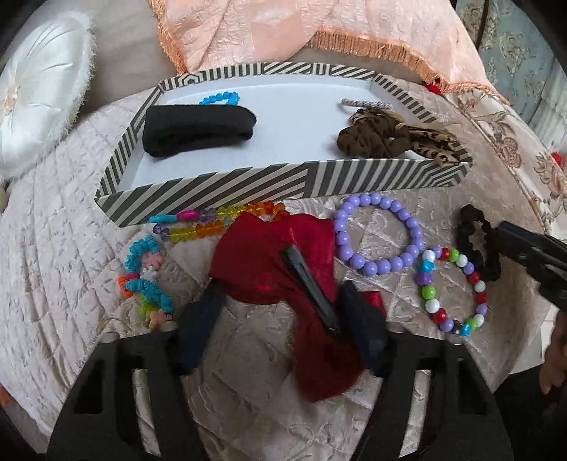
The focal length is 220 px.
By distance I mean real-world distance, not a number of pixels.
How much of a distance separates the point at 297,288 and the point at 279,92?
0.256 m

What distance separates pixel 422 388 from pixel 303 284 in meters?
0.102

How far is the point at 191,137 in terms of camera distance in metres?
0.164

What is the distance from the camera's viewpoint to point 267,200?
0.478 feet

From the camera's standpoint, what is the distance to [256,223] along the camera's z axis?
129mm

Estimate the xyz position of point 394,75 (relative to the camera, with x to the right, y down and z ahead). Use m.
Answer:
(0.281, -0.391, 0.380)

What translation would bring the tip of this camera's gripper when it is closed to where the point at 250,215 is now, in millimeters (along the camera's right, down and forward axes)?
(-18, -46, 3)

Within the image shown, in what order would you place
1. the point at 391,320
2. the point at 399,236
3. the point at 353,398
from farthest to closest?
the point at 399,236 > the point at 391,320 > the point at 353,398

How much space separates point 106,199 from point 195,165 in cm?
8.1

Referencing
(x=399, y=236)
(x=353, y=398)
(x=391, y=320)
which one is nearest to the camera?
(x=353, y=398)

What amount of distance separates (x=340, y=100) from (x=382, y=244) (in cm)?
21.2

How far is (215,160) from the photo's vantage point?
170 mm

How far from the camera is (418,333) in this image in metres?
0.102

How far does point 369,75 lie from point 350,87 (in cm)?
4.2

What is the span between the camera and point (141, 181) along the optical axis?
160mm

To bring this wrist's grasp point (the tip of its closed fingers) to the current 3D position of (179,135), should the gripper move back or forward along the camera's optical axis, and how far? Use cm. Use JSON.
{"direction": "forward", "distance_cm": 2.8}

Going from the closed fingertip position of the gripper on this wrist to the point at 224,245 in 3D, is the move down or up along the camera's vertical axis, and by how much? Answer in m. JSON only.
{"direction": "up", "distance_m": 0.028}

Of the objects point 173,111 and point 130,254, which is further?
point 173,111

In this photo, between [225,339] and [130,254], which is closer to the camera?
[225,339]

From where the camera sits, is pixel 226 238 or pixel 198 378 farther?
pixel 226 238

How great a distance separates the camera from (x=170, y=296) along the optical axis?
11.3 centimetres

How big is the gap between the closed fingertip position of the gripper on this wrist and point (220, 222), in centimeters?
5.7

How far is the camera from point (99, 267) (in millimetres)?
118

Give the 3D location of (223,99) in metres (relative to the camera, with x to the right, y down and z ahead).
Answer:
(-0.073, -0.171, 0.234)

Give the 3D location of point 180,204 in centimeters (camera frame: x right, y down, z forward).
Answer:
(-6.5, -1.9, 13.0)

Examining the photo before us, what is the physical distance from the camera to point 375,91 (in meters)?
0.266

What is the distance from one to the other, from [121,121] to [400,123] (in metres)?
0.374
